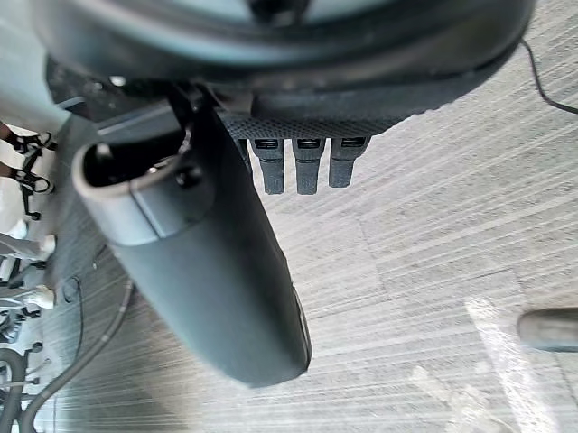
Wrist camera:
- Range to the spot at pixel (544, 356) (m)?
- Looks like 0.490 m.
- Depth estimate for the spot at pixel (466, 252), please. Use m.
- Around 0.587 m.
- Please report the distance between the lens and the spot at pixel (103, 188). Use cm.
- I'd estimate 4.9 cm.
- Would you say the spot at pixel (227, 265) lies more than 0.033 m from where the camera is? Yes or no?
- Yes.
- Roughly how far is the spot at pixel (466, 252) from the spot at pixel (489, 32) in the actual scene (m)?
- 0.650 m or so.
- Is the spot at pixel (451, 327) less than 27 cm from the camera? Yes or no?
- No.
